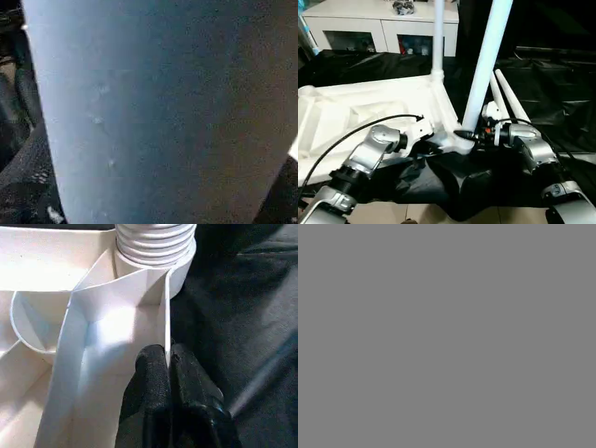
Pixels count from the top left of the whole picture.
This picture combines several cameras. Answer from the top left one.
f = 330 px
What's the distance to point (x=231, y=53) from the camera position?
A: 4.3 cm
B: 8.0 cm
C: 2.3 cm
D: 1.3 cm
A: 4.3 cm
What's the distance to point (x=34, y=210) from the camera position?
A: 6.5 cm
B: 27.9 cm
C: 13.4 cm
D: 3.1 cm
A: 6.5 cm
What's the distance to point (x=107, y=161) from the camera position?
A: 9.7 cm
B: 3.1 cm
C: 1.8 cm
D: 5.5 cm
D: 5.5 cm
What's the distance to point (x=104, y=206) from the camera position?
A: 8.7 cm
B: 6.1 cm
B: 6.1 cm
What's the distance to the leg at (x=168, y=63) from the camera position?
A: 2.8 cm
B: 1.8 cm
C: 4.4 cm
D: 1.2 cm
C: 4.4 cm
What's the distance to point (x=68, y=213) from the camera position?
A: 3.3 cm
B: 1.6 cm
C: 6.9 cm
C: 6.9 cm
